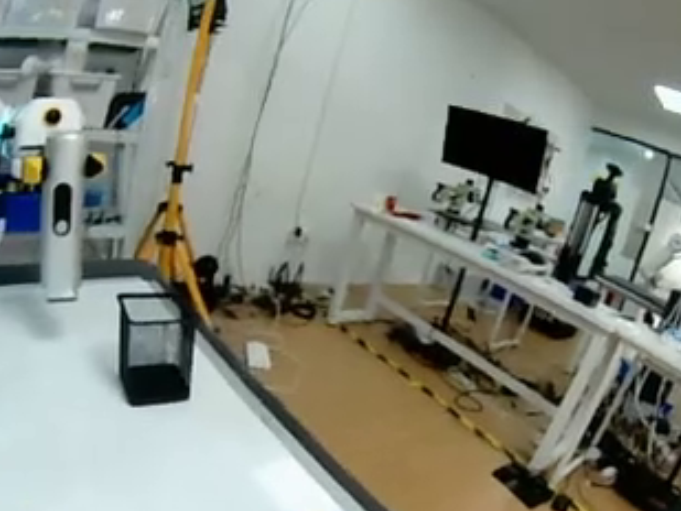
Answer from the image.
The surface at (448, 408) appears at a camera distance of 83.8in.
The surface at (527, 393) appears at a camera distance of 82.6in.
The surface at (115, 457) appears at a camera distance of 13.8in.
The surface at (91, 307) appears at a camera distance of 24.5in.
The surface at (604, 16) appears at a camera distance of 113.2in.
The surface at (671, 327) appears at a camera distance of 65.0in.
